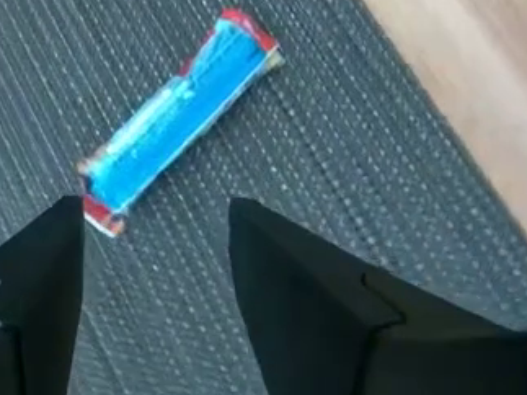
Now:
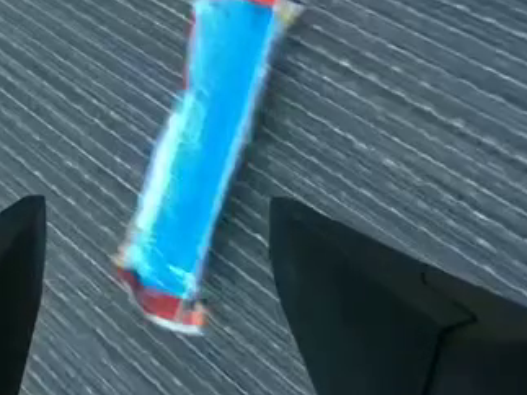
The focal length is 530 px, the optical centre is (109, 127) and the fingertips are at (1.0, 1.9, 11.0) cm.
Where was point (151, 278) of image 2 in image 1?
[99, 190]
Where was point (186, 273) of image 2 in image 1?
[125, 198]
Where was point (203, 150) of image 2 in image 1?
[174, 126]
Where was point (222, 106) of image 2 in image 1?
[202, 102]
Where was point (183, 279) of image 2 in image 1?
[120, 201]
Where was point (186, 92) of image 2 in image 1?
[181, 80]
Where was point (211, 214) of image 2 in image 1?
[158, 169]
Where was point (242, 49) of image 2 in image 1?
[232, 71]
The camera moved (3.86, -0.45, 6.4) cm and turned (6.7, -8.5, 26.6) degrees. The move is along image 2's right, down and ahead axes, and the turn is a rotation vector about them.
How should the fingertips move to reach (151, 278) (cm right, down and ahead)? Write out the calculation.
Same point in image 1: (99, 190)
Lens distortion: small
Corrected for the turn = (99, 190) rotated by (-6.7, 8.5, -26.6) degrees = (221, 232)
Parallax in x = 221 - 151 = 70 px
Pixels from centre = 221 - 109 = 112 px
Depth = (focal length * move right - pixels from centre * move ahead) / parallax = (530 * 3.86 - 112 * 6.4) / 70 = (2045.8 - 716.8) / 70 = 1329 / 70 = 19.0 cm
Right of the camera = (x - centre x) * depth / focal length = (151 - 109) * 19.0 / 530 = 1.5 cm
Down from the camera = (y - centre y) * depth / focal length = (278 - 127) * 19.0 / 530 = 5.4 cm
Offset = (right, down, depth) - fingertips = (1.5, 5.4, 19.0) - (1.0, 1.9, 11.0) = (0.5, 3.5, 8.0) cm
Between the fingers? no
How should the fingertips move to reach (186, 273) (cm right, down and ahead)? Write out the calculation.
Same point in image 1: (125, 198)
Lens distortion: small
Corrected for the turn = (125, 198) rotated by (-6.7, 8.5, -26.6) degrees = (249, 228)
Parallax in x = 249 - 186 = 63 px
Pixels from centre = 249 - 109 = 140 px
Depth = (focal length * move right - pixels from centre * move ahead) / parallax = (530 * 3.86 - 140 * 6.4) / 63 = (2045.8 - 896) / 63 = 1149.8 / 63 = 18.3 cm
Right of the camera = (x - centre x) * depth / focal length = (186 - 109) * 18.3 / 530 = 2.7 cm
Down from the camera = (y - centre y) * depth / focal length = (273 - 127) * 18.3 / 530 = 5.0 cm
Offset = (right, down, depth) - fingertips = (2.7, 5.0, 18.3) - (1.0, 1.9, 11.0) = (1.7, 3.1, 7.3) cm
Between the fingers? no
